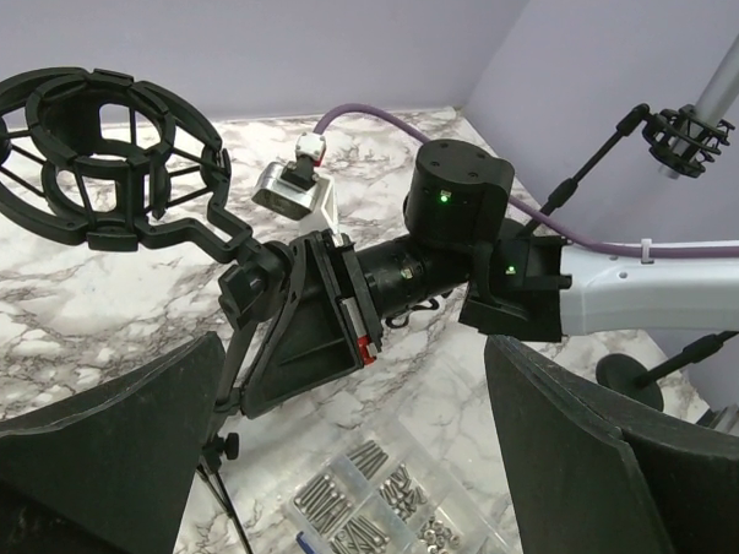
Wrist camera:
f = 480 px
1. How far back from the lens is pixel [610, 386]?
Around 662 millimeters.
2. How far off is pixel [711, 92] from whoever took this picture?
Around 535 millimeters.
3. Which is nearer to us in this shot, pixel [496, 86] or pixel [204, 425]?
Pixel [204, 425].
